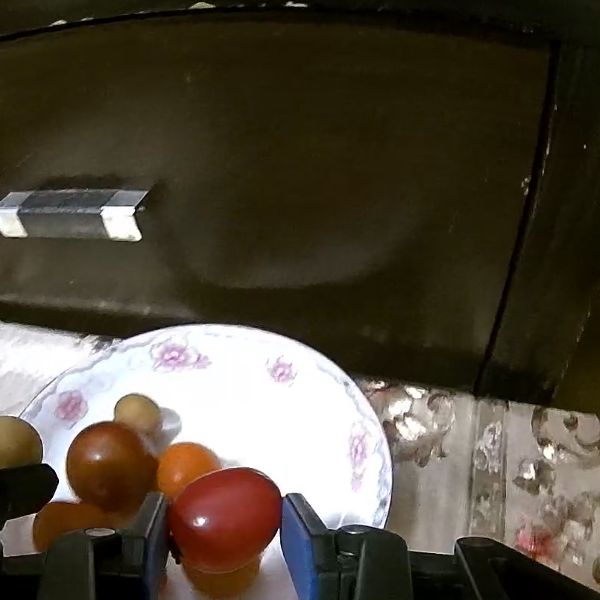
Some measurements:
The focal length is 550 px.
Prompt: is the glossy red fruit @ <223, 519> thinner than 1 centimetre across
(yes/no)
Response: No

Prompt: Quick one: depth of the glossy red fruit @ <223, 519>?
Response: 13.0 centimetres

